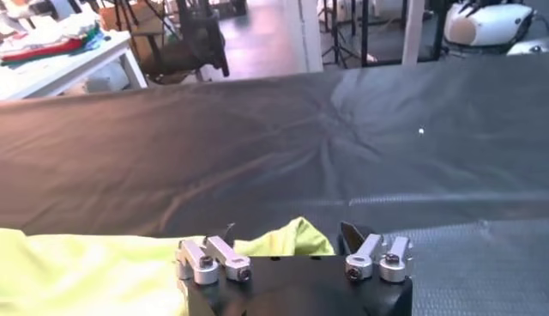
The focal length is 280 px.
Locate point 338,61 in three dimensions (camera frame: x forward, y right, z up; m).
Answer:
(2.260, 0.500, 0.812)

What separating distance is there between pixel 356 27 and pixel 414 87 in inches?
116.90

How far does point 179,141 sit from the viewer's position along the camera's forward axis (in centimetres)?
39.0

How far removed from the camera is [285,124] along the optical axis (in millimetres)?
376

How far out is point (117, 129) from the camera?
450mm

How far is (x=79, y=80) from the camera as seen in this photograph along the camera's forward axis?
90.8cm

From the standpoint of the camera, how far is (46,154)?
0.43 meters

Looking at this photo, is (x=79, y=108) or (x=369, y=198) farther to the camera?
(x=79, y=108)

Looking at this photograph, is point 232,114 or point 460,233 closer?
point 460,233

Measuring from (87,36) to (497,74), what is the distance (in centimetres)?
113.4

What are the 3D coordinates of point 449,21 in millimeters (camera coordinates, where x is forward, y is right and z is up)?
(2227, 1377, 1120)

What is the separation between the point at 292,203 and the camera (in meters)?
0.27

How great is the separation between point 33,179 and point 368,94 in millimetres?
478

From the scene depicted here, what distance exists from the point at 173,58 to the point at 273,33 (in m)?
2.01

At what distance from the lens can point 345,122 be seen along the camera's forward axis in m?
0.36

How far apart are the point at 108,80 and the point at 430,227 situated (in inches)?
118.04

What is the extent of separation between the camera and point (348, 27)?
10.165ft

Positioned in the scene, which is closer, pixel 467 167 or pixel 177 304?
pixel 177 304

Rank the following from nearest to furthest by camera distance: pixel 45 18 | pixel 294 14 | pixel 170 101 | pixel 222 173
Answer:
pixel 222 173, pixel 170 101, pixel 294 14, pixel 45 18

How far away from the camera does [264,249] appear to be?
241 millimetres

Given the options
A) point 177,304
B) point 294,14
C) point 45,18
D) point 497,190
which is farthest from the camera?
point 45,18

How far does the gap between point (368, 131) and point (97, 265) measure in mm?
303

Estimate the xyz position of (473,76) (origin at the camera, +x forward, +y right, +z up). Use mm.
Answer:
(390, 276, 120)
